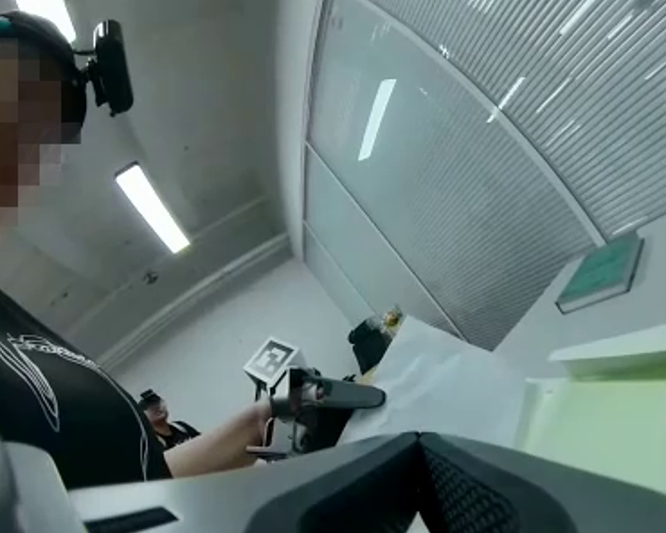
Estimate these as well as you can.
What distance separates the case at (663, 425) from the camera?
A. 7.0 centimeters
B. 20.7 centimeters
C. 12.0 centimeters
A. 7.0 centimeters
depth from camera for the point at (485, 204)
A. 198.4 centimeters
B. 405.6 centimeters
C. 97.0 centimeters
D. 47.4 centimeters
C. 97.0 centimeters
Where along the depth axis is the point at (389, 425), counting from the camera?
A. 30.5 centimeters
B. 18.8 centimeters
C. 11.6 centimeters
A. 30.5 centimeters
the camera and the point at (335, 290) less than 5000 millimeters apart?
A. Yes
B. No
A. Yes
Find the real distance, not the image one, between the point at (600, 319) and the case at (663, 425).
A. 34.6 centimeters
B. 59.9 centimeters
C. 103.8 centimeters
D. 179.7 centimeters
A. 34.6 centimeters
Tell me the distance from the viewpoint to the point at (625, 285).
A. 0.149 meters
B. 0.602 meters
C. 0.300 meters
C. 0.300 meters
